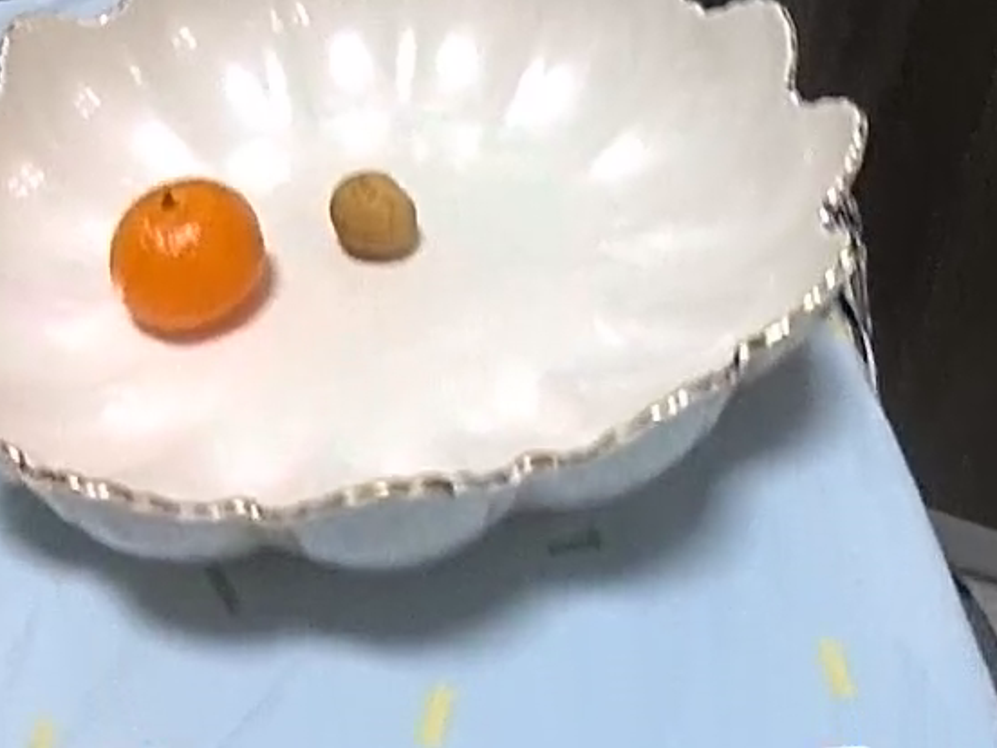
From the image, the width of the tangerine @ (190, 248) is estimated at 4.6 centimetres.
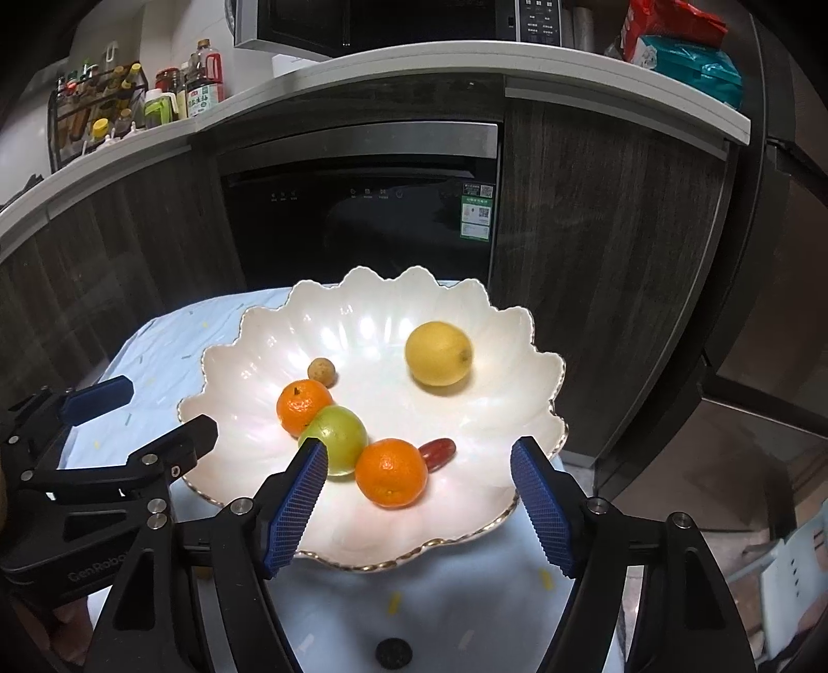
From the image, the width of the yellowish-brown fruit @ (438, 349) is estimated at 5.4 centimetres.
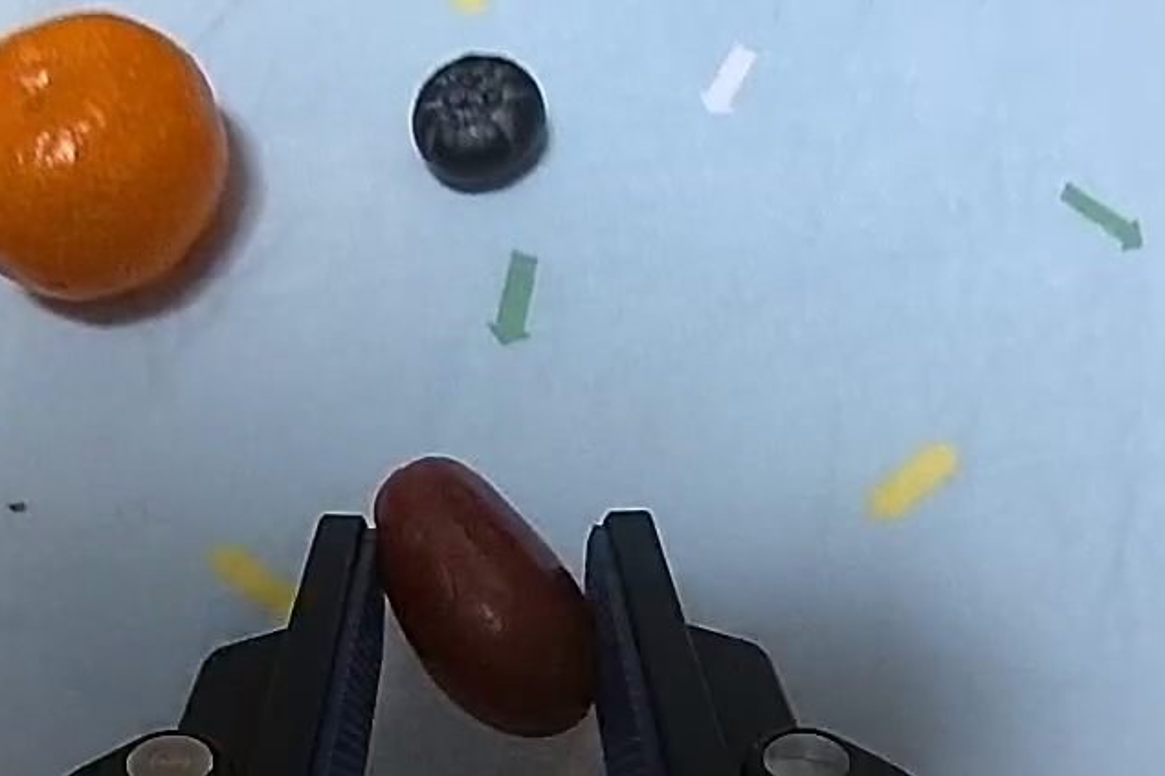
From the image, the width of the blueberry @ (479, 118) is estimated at 2.0 centimetres.
